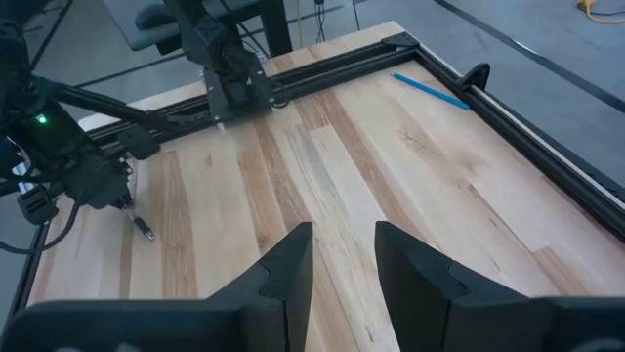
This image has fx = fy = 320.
3D distance between the spot at pixel <551, 51> and the spot at pixel <23, 54>:
102 inches.
distance from camera to the spot at pixel <521, 112>:
67 inches.
straight-line distance the spot at pixel <522, 53> to the spot at pixel <316, 114>:
83 inches.
point-to-point distance the spot at pixel <521, 112>–the spot at pixel <507, 202>:
64 inches.
measured depth of the spot at pixel <522, 53>:
80 inches.
distance camera to the spot at pixel <367, 143>:
21 inches.
the spot at pixel <551, 51> vs the spot at pixel <507, 202> farther:
The spot at pixel <551, 51>.
